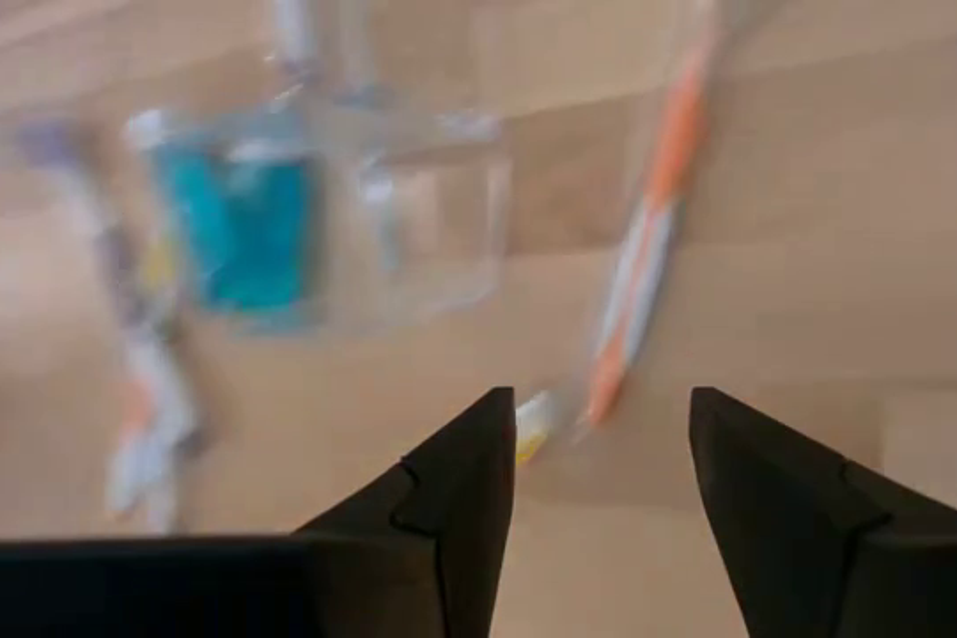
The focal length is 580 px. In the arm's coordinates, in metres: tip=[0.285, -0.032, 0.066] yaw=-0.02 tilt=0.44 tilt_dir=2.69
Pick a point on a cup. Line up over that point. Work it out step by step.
Cup: pixel (408, 211)
Going straight down, the gripper lands at: (689, 330)
Error right in the image ≈ -0.104 m
Error up in the image ≈ 0.037 m
Image right, in the arm's axes = (cos(yaw), sin(yaw)) = (cos(-0.02), sin(-0.02)) = (1.000, -0.020)
Image up, in the arm's axes = (-sin(yaw), cos(yaw)) = (0.020, 1.000)
Move = error right × image right + error up × image up = -0.104 × (1.000, -0.020) + 0.037 × (0.020, 1.000) = (-0.103, 0.039) m
Goal = tip + move = (0.285, -0.032) + (-0.103, 0.039) = (0.182, 0.007) m
Distance to move = √((-0.103)² + 0.039²) = 0.110 m
Lined up already (within 0.02 m)? 0.110 ≥ 0.02, so no
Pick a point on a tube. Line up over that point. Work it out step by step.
Tube: pixel (651, 224)
Going straight down, the gripper lands at: (689, 330)
Error right in the image ≈ -0.014 m
Error up in the image ≈ 0.034 m
Image right, in the arm's axes = (cos(yaw), sin(yaw)) = (cos(-0.02), sin(-0.02)) = (1.000, -0.020)
Image up, in the arm's axes = (-sin(yaw), cos(yaw)) = (0.020, 1.000)
Move = error right × image right + error up × image up = -0.014 × (1.000, -0.020) + 0.034 × (0.020, 1.000) = (-0.013, 0.034) m
Goal = tip + move = (0.285, -0.032) + (-0.013, 0.034) = (0.272, 0.002) m
Distance to move = √((-0.013)² + 0.034²) = 0.036 m
Lined up already (within 0.02 m)? 0.036 ≥ 0.02, so no
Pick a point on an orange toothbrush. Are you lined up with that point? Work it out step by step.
Orange toothbrush: pixel (638, 266)
Going straight down, the gripper lands at: (689, 330)
Error right in the image ≈ -0.017 m
Error up in the image ≈ 0.020 m
Image right, in the arm's axes = (cos(yaw), sin(yaw)) = (cos(-0.02), sin(-0.02)) = (1.000, -0.020)
Image up, in the arm's axes = (-sin(yaw), cos(yaw)) = (0.020, 1.000)
Move = error right × image right + error up × image up = -0.017 × (1.000, -0.020) + 0.020 × (0.020, 1.000) = (-0.017, 0.020) m
Goal = tip + move = (0.285, -0.032) + (-0.017, 0.020) = (0.268, -0.012) m
Distance to move = √((-0.017)² + 0.020²) = 0.026 m
Lined up (within 0.02 m)? 0.026 ≥ 0.02, so no
